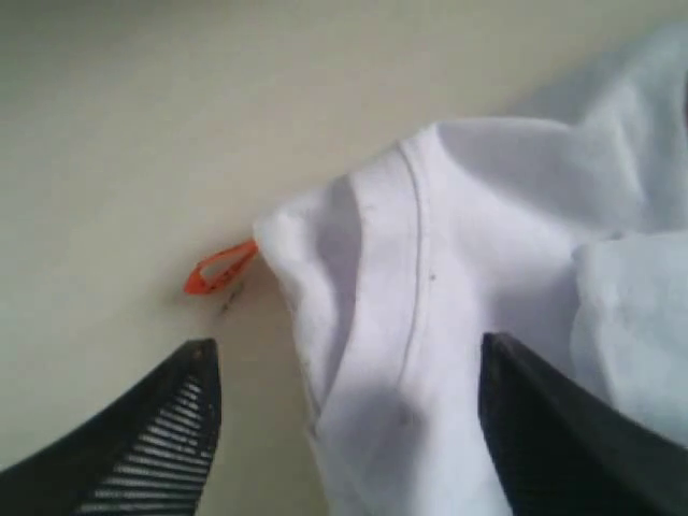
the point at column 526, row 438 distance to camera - 93 mm
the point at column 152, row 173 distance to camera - 237 mm
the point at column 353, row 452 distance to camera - 136 mm
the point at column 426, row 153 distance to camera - 152 mm
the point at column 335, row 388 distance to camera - 139 mm
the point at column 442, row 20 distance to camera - 207 mm
